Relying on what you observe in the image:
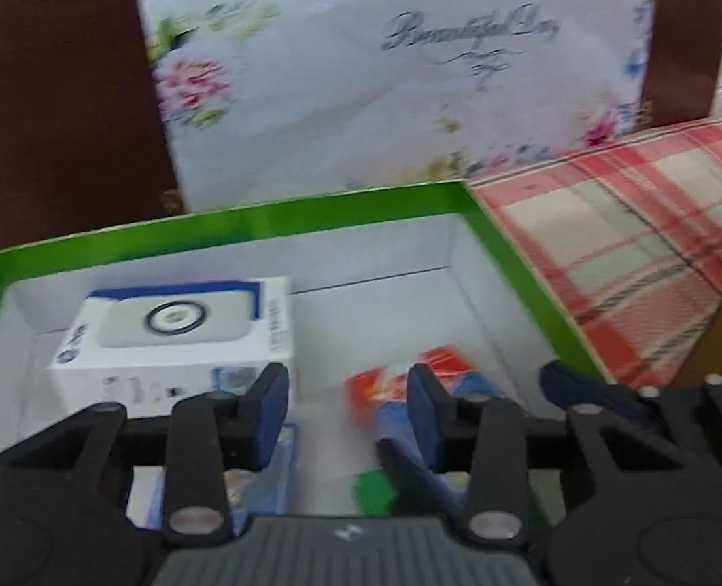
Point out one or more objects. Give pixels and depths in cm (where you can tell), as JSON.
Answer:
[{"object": "floral cushion", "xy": [393, 38], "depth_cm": 31.4}, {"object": "red plaid cloth", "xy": [631, 227], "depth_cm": 35.9}, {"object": "red-and-blue packet", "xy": [378, 389]}]

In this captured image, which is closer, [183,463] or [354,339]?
[183,463]

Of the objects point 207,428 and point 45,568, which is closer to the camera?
point 45,568

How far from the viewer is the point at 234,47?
0.887 feet

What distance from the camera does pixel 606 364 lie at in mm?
269

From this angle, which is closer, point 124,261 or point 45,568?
point 45,568

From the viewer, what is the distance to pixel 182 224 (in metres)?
0.25

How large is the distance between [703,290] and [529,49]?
23.5cm

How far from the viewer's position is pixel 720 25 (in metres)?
0.46

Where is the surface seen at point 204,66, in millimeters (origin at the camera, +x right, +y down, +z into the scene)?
(-93, -133, 270)

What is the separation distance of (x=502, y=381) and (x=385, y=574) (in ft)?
0.72

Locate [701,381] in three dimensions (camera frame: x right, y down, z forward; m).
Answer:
(0.180, 0.050, 0.223)

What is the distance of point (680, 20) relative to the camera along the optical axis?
425mm

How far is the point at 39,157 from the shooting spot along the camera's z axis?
26.0cm

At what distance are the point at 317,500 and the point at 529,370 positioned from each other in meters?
0.12

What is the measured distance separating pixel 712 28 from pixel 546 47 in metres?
0.32

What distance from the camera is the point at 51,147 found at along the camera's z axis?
26.0 cm

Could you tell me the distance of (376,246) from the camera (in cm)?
29.8
